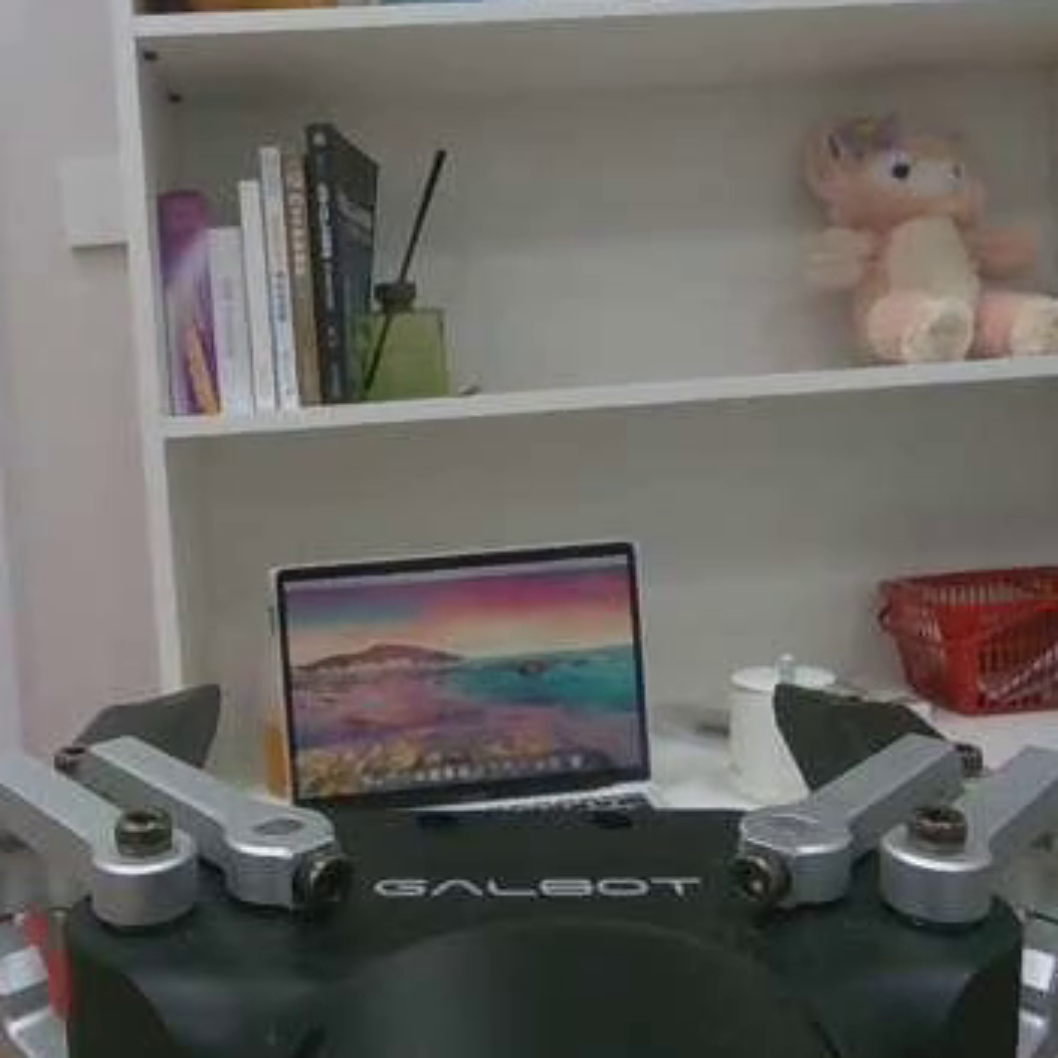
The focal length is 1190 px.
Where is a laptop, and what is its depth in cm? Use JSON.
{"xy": [462, 673], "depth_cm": 97.6}
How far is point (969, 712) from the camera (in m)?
1.15
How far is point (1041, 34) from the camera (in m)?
1.19
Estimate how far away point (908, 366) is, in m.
1.06
